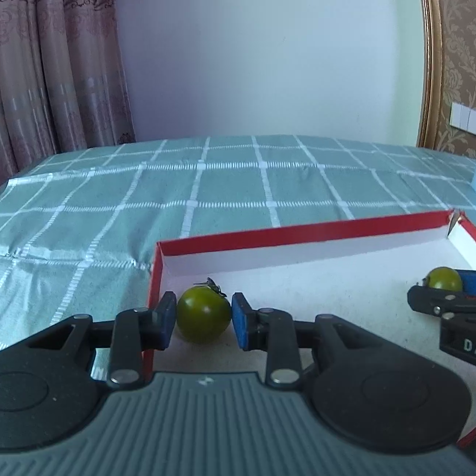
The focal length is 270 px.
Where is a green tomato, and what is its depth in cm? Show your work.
Location: (204, 309)
Endpoints: (189, 288), (216, 339)
Size in the image = sqrt((216 - 189)^2 + (339 - 288)^2) = 58 px
Physical size ≈ 3.4 cm
Distance = focal length * physical size / size in the image = 270 * 3.4 / 58 = 15.8 cm
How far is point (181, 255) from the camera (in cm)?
21.0
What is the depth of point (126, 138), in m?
1.21
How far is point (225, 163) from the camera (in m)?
0.41
